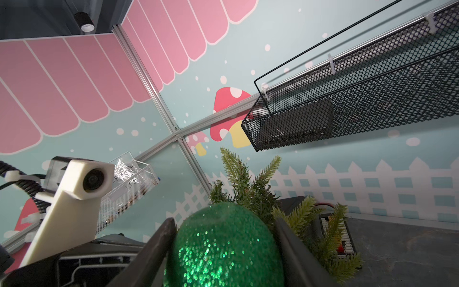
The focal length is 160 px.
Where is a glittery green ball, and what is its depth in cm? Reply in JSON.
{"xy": [225, 251], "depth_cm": 6.9}
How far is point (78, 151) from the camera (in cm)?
57.5
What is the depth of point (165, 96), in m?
0.787
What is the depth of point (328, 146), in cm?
48.1
